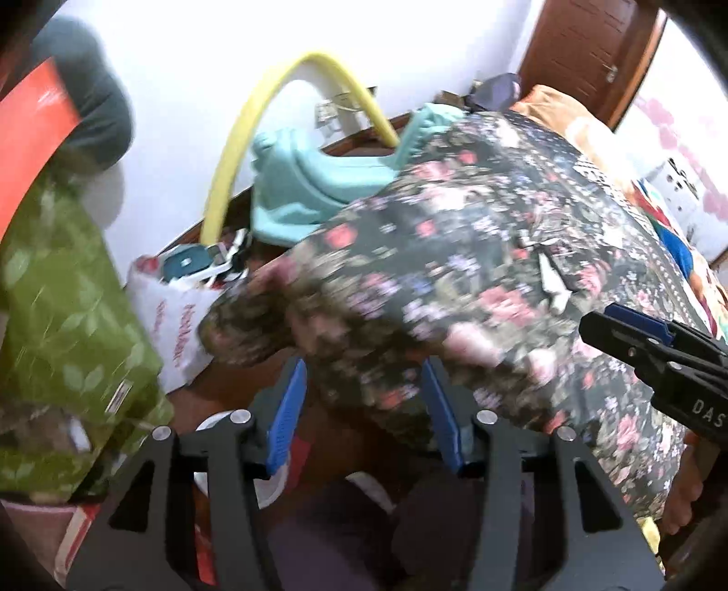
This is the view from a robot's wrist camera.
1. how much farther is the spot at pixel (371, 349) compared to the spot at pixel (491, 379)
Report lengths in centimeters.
3.8 cm.
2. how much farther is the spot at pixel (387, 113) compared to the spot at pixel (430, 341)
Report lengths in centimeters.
90.9 cm.
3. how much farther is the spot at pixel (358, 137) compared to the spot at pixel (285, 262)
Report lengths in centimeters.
83.1 cm.
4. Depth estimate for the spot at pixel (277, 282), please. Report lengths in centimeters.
23.6 cm.
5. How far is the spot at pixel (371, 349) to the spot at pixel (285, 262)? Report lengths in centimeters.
10.5 cm.
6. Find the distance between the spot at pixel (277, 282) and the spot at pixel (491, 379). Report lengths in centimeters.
19.8 cm.
